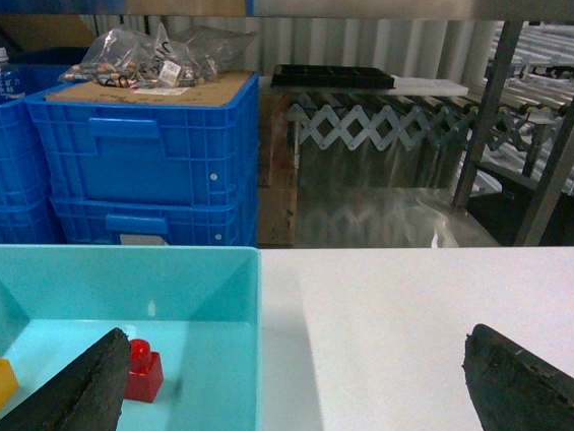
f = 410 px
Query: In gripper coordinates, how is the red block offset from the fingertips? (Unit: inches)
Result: Left 4.5 inches, down 8.2 inches and forward 7.3 inches.
